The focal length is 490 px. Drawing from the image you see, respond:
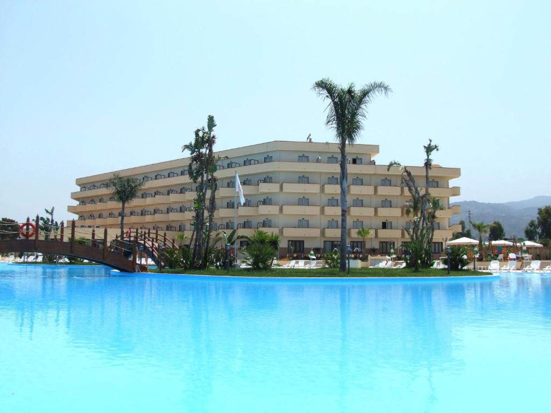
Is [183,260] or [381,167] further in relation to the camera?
[381,167]

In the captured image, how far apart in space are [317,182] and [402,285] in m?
31.6

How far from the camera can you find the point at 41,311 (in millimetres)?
14125

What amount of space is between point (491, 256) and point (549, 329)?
134ft

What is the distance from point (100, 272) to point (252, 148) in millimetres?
25739

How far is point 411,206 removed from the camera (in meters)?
47.8

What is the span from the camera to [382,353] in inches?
346

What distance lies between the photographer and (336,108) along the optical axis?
28703mm

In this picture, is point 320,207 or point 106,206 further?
point 106,206

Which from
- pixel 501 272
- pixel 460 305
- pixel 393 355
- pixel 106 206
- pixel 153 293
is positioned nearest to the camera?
pixel 393 355

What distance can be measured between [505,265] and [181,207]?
37.9 meters

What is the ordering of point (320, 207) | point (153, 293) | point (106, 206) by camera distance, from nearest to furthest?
point (153, 293) → point (320, 207) → point (106, 206)

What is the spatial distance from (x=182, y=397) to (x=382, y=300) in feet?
40.4

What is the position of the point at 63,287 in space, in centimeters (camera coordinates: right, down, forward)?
(-969, 370, 2259)

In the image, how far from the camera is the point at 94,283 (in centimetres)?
2505

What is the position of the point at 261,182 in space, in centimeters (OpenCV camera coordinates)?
(-152, -270, 5456)

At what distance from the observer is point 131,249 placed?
109ft

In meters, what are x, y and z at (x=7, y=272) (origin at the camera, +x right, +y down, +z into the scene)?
(-20.25, 5.02, 37.28)

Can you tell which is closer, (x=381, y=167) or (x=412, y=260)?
(x=412, y=260)

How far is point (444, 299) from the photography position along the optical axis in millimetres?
18297

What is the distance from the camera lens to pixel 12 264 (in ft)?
181

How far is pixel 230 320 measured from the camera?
1264 cm

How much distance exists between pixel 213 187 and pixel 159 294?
13.3 m
